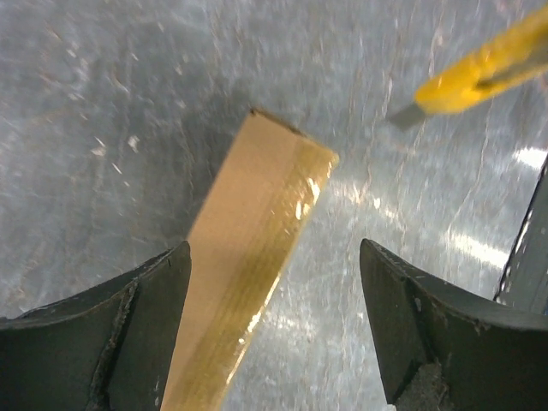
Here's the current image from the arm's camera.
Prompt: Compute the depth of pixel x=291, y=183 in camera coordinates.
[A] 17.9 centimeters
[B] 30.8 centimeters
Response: [A]

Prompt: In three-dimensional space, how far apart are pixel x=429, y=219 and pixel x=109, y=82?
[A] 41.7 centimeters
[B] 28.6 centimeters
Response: [B]

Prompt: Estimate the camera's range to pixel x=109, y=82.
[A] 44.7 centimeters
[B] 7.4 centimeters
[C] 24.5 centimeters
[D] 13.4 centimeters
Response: [C]

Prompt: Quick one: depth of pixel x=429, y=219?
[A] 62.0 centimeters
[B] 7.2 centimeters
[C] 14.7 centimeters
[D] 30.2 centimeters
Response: [D]

